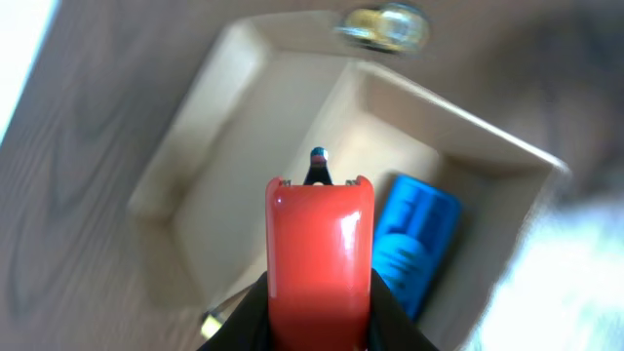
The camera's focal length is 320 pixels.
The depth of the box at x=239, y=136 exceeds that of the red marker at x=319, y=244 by 22.3 cm.
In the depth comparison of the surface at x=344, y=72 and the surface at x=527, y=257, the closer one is the surface at x=344, y=72.
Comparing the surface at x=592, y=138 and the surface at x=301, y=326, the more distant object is the surface at x=592, y=138.
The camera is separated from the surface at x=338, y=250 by 6.3 cm.
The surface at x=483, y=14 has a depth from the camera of 29.1 cm.
